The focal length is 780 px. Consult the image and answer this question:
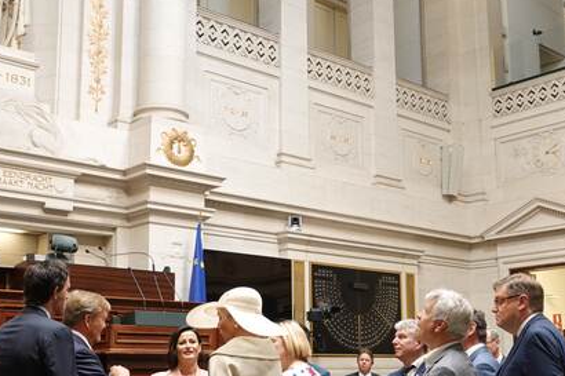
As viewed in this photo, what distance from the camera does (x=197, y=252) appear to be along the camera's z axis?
8.27 m

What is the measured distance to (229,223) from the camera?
9.42 meters

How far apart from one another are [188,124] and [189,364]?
17.7ft

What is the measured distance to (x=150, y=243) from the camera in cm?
811

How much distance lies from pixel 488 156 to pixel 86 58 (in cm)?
661

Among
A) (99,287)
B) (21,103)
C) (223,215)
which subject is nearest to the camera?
(99,287)

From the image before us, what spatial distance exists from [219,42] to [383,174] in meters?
3.05

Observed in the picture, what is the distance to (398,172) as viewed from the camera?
11.5 metres

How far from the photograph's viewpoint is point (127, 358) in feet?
17.2

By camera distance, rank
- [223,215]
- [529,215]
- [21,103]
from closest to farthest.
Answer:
[21,103] → [223,215] → [529,215]

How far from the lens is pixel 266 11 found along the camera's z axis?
11.0m

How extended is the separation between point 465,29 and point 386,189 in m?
3.42

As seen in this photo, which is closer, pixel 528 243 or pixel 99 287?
pixel 99 287

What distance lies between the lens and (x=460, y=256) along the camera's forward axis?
1212cm

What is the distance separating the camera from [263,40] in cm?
1052

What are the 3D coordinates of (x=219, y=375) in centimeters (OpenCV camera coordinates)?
(-20, 59, 243)

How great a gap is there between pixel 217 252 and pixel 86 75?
96.1 inches

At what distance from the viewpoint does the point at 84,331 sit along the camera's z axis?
2882 mm

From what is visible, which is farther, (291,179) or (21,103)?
(291,179)

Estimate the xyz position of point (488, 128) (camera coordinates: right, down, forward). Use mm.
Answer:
(3262, -930, 12485)

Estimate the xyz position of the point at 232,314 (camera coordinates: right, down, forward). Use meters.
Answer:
(-0.16, 0.41, 2.52)

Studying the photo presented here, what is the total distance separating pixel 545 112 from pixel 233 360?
10446 mm

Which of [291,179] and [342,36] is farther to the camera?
[342,36]
